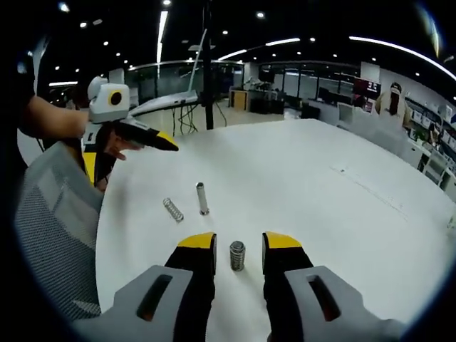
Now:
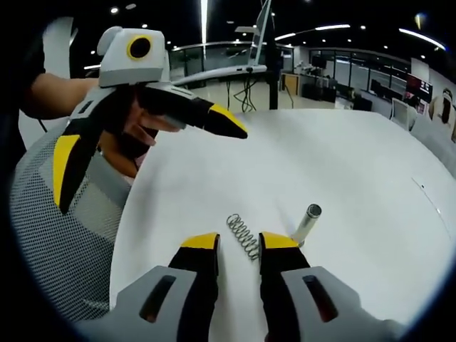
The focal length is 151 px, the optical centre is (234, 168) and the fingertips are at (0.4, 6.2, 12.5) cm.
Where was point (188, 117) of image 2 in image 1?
[145, 141]
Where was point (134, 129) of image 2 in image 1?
[111, 149]
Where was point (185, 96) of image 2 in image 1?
[143, 128]
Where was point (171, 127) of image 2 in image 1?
[135, 147]
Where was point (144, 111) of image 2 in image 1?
[118, 137]
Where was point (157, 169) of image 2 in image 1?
[127, 180]
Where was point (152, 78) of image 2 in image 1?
[122, 116]
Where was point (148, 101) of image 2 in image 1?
[121, 131]
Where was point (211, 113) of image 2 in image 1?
[158, 138]
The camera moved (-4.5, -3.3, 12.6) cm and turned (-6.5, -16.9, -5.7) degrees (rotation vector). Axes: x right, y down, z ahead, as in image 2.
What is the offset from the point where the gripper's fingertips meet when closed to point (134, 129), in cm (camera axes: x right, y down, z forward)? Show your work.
Same point in image 1: (111, 149)
Lens distortion: too large to triangulate
Depth ≈ 16.8 cm
Right of the camera ≈ -13.6 cm
Down from the camera ≈ -5.3 cm
Offset = (right, down, depth) - fingertips = (-13.6, -5.3, 16.8) - (0.4, 6.2, 12.5) = (-14.0, -11.5, 4.3) cm
Between the fingers? no
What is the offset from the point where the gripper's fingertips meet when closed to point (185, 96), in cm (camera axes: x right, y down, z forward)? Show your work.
Same point in image 1: (143, 128)
Lens distortion: too large to triangulate
Depth ≈ 14.3 cm
Right of the camera ≈ -5.2 cm
Down from the camera ≈ -7.7 cm
Offset = (right, down, depth) - fingertips = (-5.2, -7.7, 14.3) - (0.4, 6.2, 12.5) = (-5.6, -13.9, 1.8) cm
Between the fingers? no
